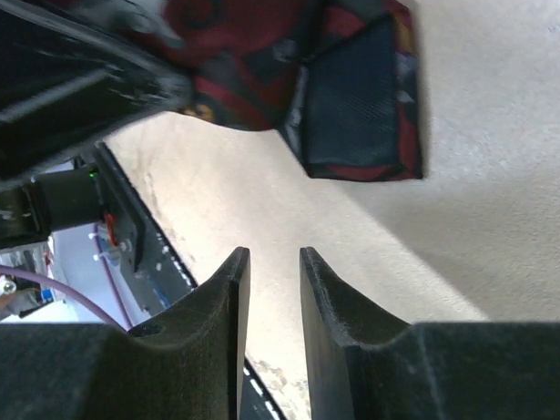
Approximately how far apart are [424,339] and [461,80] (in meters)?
0.11

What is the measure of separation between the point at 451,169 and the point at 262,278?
141 millimetres

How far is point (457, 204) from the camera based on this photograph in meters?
0.14

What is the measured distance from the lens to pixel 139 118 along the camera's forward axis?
15.6cm

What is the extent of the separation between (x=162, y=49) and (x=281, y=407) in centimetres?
23.0

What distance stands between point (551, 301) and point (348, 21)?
116mm

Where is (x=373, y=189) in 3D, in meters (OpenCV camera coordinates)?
(0.039, -0.009, 0.163)

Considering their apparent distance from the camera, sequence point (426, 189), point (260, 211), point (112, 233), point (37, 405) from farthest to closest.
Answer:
point (112, 233) > point (260, 211) > point (426, 189) > point (37, 405)

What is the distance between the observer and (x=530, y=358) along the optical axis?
3.2 cm

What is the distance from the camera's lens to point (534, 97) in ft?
0.37

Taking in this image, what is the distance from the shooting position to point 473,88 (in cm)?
12.4

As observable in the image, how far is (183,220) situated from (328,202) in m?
0.17

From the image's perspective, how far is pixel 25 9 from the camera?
109 mm

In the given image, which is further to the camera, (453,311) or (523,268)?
(453,311)

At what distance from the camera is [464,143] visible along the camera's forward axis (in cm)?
13.0

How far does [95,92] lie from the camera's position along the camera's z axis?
138 mm

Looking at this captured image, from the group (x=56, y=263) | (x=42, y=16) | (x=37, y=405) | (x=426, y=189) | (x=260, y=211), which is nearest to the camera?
(x=37, y=405)

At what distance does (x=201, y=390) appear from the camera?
0.06m

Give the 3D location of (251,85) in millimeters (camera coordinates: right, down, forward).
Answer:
(-11, -50, 159)

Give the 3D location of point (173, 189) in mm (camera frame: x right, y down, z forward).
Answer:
(-86, -17, 318)

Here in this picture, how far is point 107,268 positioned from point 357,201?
43.1 cm

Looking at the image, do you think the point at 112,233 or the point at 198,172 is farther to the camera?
the point at 112,233
